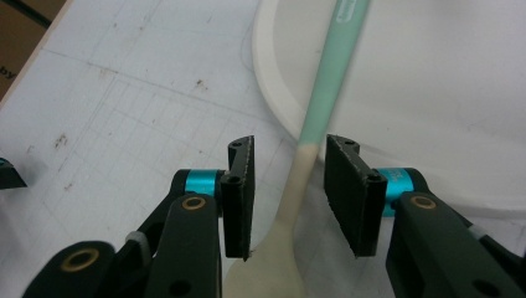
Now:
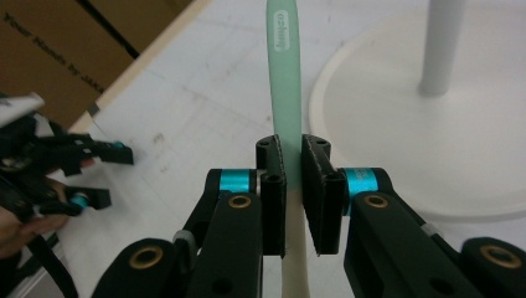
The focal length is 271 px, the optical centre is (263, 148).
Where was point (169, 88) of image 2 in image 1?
[71, 68]
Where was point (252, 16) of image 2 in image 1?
out of view
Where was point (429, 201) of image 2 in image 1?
[503, 185]
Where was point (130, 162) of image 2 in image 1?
[23, 183]
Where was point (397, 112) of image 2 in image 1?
[401, 27]
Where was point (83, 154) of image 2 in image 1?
out of view
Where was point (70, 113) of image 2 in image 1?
hidden
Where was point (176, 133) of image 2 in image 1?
[82, 129]
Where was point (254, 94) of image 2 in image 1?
[177, 52]
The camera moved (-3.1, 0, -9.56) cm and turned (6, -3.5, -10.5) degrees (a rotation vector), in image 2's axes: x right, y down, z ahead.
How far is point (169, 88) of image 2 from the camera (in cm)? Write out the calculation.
Same point in image 1: (71, 68)
Lens distortion: small
Without the rotation = (71, 68) rotated by (-6, 3.5, 10.5) degrees = (114, 71)
Shift in x = 114 − 169 = -55 px
Pixels from centre = 114 − 263 = -149 px
Depth = (focal length × move right − pixels from centre × move ahead) / shift = (271 × (-3.1) − (-149) × (-9.56)) / (-55) = (-840.1 − 1424.44) / (-55) = -2264.54 / (-55) = 41.2 cm
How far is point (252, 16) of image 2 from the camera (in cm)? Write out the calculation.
Same point in image 1: out of view, so can't triangulate
Estimated depth ≈ 40.9 cm
